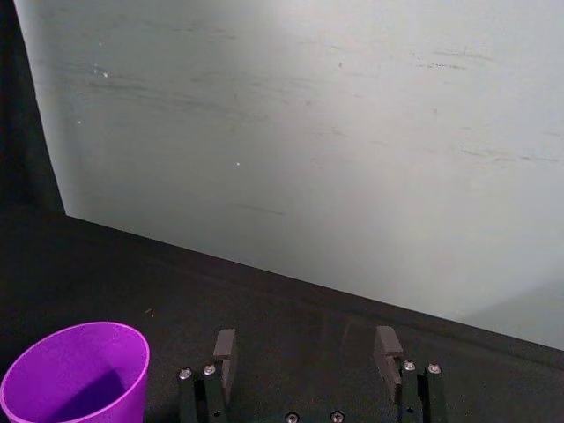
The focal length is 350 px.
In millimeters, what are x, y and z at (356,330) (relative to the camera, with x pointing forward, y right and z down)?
(341, 74, 117)

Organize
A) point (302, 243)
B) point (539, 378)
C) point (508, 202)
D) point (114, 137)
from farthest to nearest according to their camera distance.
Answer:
point (114, 137) → point (302, 243) → point (508, 202) → point (539, 378)

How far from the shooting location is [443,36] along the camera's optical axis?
21.29 inches

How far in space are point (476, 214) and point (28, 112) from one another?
0.912m

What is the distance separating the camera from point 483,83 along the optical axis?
1.791 feet

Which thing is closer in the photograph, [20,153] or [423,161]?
[423,161]

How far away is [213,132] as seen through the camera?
0.714 metres

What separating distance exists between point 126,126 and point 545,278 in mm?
892

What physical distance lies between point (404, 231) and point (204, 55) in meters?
0.513

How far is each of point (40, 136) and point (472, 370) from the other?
876mm

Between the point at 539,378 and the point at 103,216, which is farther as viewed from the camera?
the point at 103,216

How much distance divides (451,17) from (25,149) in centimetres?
85.9

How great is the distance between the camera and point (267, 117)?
0.669 meters

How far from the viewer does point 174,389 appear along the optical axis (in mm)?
263

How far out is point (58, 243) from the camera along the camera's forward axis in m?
0.427

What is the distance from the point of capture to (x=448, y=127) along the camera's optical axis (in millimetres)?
582

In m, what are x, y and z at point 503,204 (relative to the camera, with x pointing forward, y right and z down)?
(0.597, 0.386, -0.012)

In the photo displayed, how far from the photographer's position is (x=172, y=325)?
320mm

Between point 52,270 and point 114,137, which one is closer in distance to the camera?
point 52,270

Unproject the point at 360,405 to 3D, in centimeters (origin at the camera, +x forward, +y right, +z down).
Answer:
(26.7, 6.2, 15.0)

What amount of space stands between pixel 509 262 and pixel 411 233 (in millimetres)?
178

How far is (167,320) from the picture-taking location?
1.068 feet

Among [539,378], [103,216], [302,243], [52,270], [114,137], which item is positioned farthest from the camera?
[103,216]
